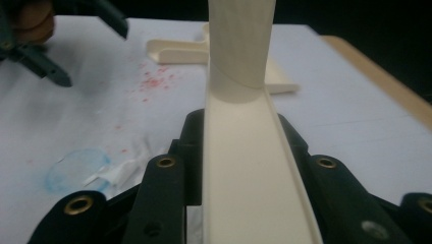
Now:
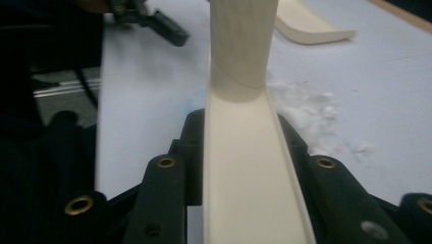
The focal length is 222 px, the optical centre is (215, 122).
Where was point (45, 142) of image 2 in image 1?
out of view
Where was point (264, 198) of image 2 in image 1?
moved
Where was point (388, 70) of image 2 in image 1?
[325, 138]
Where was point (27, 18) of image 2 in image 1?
out of view
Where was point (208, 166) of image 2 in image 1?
moved
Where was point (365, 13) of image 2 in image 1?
[323, 61]
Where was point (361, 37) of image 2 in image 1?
[308, 90]
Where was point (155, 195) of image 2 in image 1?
on the gripper
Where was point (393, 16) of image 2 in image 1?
[352, 68]
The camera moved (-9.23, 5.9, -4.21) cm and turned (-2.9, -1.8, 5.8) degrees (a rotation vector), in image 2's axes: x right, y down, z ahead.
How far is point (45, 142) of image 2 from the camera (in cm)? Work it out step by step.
Match in image 1: out of view, so can't triangulate
Estimated depth ≈ 22.7 cm
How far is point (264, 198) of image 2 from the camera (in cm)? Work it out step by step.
Match in image 1: it moved, so can't triangulate
Estimated depth ≈ 6.7 cm
